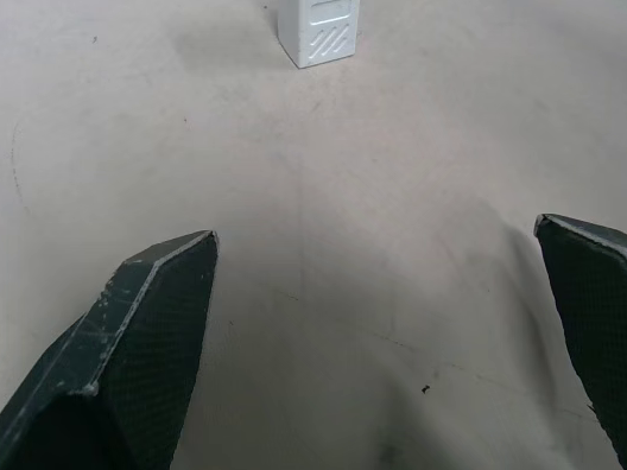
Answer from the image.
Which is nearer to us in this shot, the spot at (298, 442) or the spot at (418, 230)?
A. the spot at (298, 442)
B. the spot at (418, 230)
A
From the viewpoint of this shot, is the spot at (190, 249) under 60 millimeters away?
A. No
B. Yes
A
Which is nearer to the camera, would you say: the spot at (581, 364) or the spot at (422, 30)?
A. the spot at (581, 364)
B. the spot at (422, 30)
A
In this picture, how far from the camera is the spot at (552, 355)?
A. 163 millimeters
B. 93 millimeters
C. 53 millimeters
B
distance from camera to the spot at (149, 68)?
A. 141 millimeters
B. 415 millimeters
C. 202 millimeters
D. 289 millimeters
A
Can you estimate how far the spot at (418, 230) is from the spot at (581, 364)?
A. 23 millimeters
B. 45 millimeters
B
